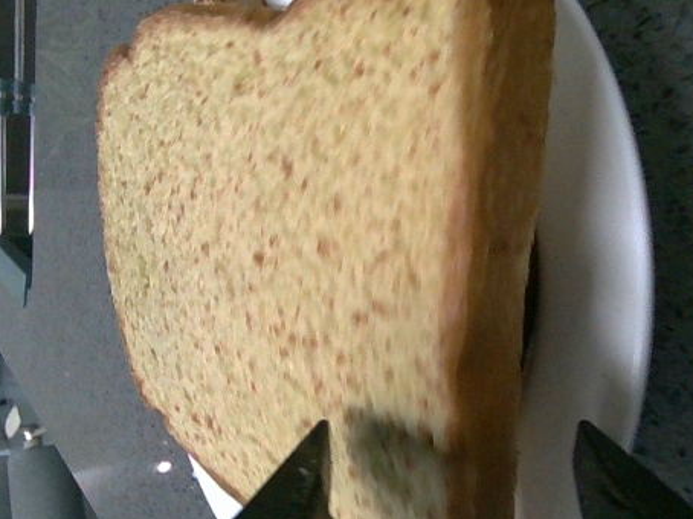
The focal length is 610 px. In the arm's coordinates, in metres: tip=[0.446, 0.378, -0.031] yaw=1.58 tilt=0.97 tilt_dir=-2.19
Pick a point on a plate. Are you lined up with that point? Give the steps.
Plate: at (591, 339)
Going straight down, the gripper lands at: (437, 436)
Gap right in the picture ≈ 0.013 m
Gap up in the picture ≈ 0.017 m
Picture right, in the arm's axes = (cos(yaw), sin(yaw)) = (cos(1.58), sin(1.58)) = (-0.009, 1.000)
Picture up, in the arm's axes = (-sin(yaw), cos(yaw)) = (-1.000, -0.009)
Move = gap right · picture right + gap up · picture up = 0.013 · (-0.009, 1.000) + 0.017 · (-1.000, -0.009) = (-0.017, 0.013) m
Target = tip + move = (0.446, 0.378) + (-0.017, 0.013) = (0.429, 0.391) m
Distance to move = √((-0.017)² + 0.013²) = 0.021 m
Lined up (within 0.02 m)? 0.021 ≥ 0.02, so no
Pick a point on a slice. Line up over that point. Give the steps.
Slice: at (322, 164)
Going straight down, the gripper lands at: (437, 436)
Gap right in the picture ≈ -0.018 m
Gap up in the picture ≈ 0.046 m
Picture right, in the arm's axes = (cos(yaw), sin(yaw)) = (cos(1.58), sin(1.58)) = (-0.009, 1.000)
Picture up, in the arm's axes = (-sin(yaw), cos(yaw)) = (-1.000, -0.009)
Move = gap right · picture right + gap up · picture up = -0.018 · (-0.009, 1.000) + 0.046 · (-1.000, -0.009) = (-0.046, -0.018) m
Target = tip + move = (0.446, 0.378) + (-0.046, -0.018) = (0.400, 0.360) m
Distance to move = √((-0.046)² + (-0.018)²) = 0.049 m
Lined up to begin with (within 0.02 m)? 0.049 ≥ 0.02, so no
